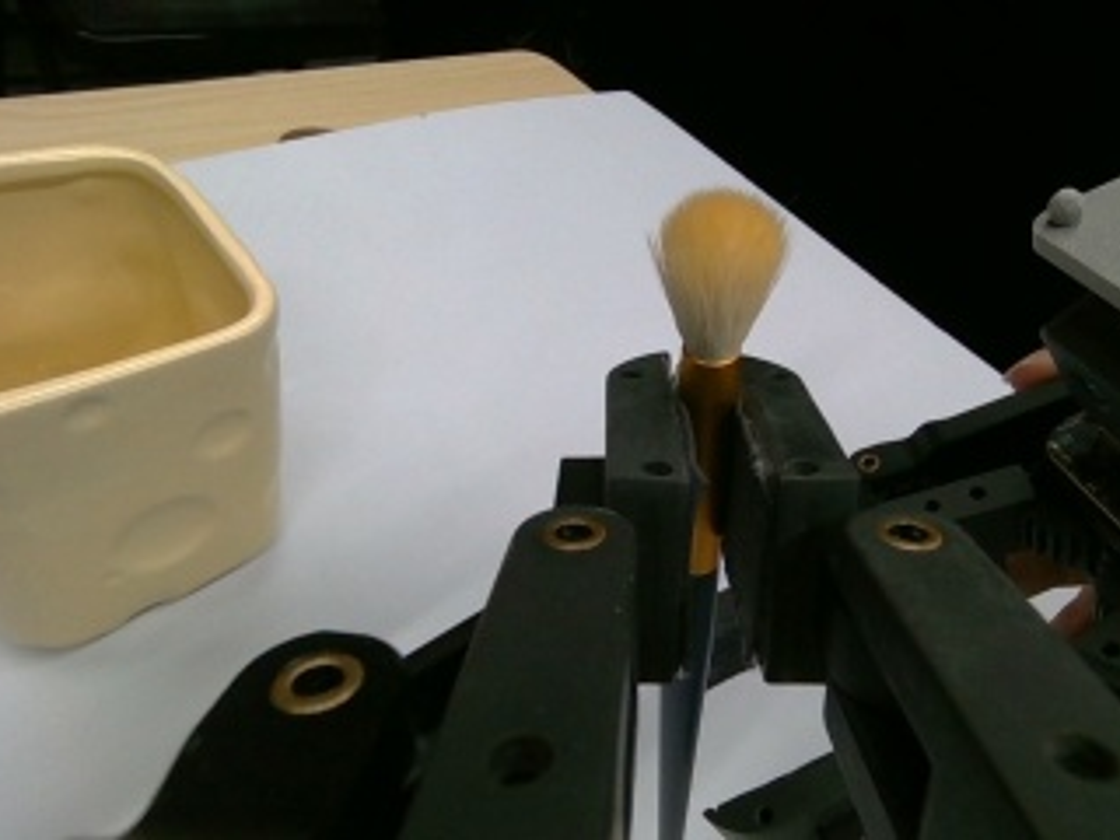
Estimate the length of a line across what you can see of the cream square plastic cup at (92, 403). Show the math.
True size ≈ 13.3 cm
Edges: (92, 148), (92, 635)
Apparent size = 635 - 148 = 487 px
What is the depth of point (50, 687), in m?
0.21
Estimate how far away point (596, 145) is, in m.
0.51
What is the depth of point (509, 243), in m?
0.41
